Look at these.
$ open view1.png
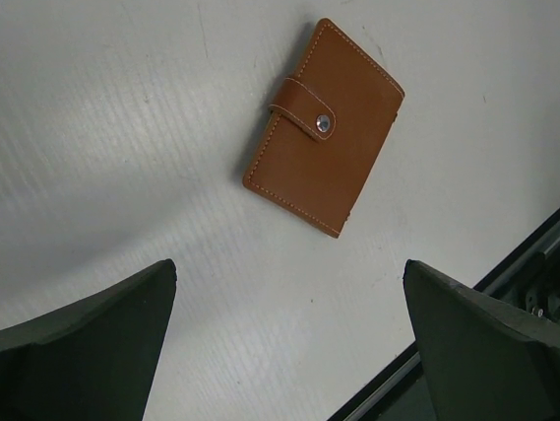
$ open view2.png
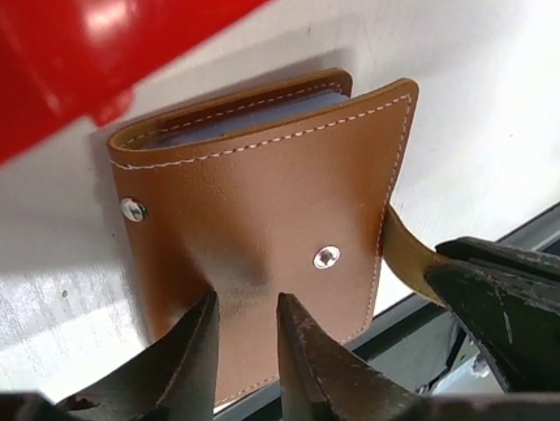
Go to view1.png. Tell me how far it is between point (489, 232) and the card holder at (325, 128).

0.237 meters

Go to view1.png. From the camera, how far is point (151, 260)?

0.198 meters

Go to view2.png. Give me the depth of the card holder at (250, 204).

0.128 meters

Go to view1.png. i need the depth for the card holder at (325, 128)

0.218 meters

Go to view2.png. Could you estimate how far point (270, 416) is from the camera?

0.253 meters

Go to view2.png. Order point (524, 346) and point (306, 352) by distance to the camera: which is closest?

point (306, 352)

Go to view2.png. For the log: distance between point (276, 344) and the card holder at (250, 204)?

0.065 meters

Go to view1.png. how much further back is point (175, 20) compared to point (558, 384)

0.124 meters

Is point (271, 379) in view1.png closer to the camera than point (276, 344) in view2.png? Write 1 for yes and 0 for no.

0

